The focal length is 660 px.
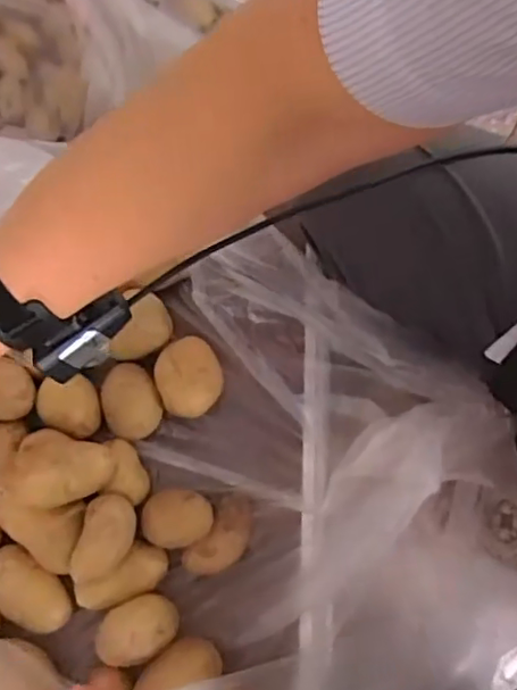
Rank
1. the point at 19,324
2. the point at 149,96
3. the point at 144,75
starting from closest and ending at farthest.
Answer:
the point at 149,96, the point at 19,324, the point at 144,75

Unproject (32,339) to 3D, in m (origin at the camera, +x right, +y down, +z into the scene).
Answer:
(-0.131, -0.003, 0.386)

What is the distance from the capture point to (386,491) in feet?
1.69

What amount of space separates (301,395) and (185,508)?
0.14 metres

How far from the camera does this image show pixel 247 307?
1.968ft

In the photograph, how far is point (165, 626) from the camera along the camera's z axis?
1.668ft

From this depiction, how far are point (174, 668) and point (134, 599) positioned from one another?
6.1 cm

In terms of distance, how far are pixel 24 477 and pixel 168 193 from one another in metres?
0.27

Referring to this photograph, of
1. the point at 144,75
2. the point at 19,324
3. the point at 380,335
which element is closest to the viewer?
the point at 19,324

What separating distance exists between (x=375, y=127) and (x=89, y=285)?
0.580ft

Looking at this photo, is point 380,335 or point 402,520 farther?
point 380,335

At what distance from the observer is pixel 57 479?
0.49 m

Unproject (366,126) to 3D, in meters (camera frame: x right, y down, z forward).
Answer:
(0.051, -0.101, 0.309)

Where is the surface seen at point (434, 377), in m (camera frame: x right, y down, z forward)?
(0.155, 0.030, 0.569)

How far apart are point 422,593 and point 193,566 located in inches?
8.55

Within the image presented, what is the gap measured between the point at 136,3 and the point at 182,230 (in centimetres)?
58.1

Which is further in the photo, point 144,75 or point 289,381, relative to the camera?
point 144,75

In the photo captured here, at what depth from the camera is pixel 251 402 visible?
608 mm

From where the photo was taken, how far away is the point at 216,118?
0.30 meters

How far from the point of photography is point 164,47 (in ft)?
2.66

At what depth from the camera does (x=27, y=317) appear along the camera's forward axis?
14.98 inches

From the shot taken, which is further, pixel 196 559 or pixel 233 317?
pixel 233 317

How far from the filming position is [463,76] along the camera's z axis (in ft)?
0.87
